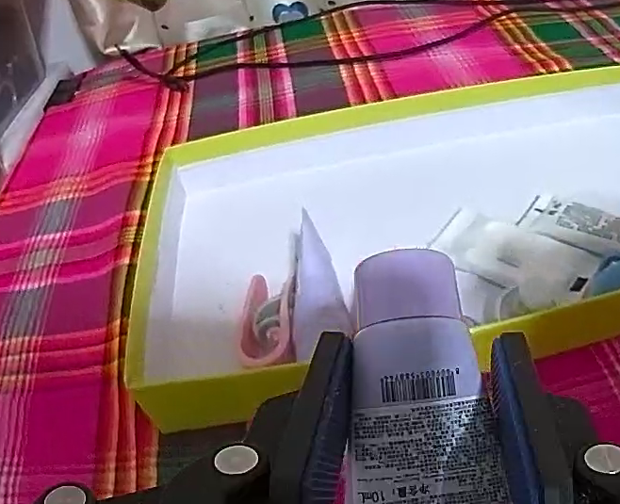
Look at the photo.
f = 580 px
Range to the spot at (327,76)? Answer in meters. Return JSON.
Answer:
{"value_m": 0.407}
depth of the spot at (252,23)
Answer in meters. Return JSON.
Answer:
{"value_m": 0.521}
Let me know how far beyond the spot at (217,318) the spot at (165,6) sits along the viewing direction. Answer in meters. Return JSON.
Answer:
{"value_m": 0.235}
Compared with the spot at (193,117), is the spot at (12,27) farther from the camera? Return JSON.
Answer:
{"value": true}
